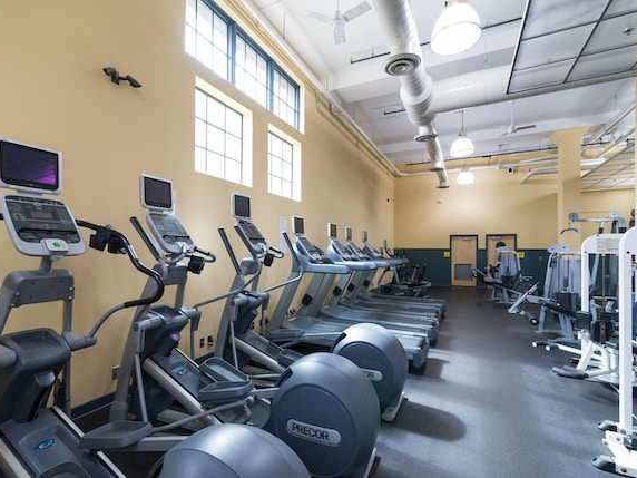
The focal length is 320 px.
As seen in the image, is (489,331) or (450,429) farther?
(489,331)

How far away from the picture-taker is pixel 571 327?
16.3 ft

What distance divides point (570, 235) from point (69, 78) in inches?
367

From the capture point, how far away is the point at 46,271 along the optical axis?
5.05 feet

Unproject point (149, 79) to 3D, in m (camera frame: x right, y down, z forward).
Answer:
(-1.57, -1.48, 2.93)

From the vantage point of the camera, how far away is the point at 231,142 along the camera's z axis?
421cm

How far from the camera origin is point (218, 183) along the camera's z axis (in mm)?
3733

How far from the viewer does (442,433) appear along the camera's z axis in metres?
2.44

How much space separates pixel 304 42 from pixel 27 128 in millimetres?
3992

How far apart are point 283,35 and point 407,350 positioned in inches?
180

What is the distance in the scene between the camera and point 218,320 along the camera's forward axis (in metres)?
3.71

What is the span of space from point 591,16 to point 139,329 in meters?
4.72

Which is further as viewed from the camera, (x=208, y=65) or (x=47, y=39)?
(x=208, y=65)

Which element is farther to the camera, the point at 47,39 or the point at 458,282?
the point at 458,282

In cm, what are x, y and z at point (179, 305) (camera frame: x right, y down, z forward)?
(-106, 51, 240)

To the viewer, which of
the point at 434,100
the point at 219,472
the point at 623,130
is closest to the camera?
the point at 219,472

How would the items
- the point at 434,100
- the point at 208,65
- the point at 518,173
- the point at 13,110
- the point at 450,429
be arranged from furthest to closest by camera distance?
1. the point at 518,173
2. the point at 434,100
3. the point at 208,65
4. the point at 450,429
5. the point at 13,110

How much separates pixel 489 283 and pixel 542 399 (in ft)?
17.6

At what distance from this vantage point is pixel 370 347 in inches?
102

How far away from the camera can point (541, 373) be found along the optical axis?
3.72 meters

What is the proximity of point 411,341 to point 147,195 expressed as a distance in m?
3.28

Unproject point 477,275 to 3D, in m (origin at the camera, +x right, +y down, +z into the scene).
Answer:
(4.66, 1.09, 9.70)

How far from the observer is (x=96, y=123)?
98.1 inches
